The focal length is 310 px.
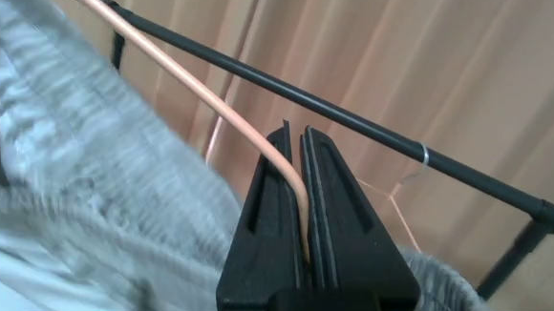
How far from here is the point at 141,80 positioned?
84.2 cm

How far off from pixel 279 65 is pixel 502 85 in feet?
1.416

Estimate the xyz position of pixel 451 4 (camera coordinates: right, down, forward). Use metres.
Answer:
(0.312, -0.271, 0.548)

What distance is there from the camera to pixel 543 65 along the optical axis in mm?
541

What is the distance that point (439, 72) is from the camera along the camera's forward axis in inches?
23.13

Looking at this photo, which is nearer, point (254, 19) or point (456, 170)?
point (456, 170)

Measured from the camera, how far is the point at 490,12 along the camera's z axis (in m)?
0.536

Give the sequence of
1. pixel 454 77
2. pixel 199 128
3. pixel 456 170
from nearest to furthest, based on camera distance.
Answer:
pixel 456 170 → pixel 454 77 → pixel 199 128

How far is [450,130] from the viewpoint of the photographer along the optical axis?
0.619 meters

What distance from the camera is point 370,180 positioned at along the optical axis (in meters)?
0.715

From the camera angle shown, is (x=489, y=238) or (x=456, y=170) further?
(x=489, y=238)

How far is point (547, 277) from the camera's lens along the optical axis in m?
0.681

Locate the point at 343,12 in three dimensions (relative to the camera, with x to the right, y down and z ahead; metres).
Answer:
(0.131, -0.281, 0.605)

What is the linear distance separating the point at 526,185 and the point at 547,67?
234 millimetres

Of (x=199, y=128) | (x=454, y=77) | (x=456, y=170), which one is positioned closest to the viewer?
(x=456, y=170)

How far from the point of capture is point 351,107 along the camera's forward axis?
66.5cm

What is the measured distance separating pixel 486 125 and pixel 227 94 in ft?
1.795

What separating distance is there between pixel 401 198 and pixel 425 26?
36.3 cm

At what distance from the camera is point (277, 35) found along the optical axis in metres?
0.669

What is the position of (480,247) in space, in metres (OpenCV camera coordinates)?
(0.456, 0.206, 0.694)

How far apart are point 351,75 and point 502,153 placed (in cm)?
33.2

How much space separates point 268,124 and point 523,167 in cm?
53.3
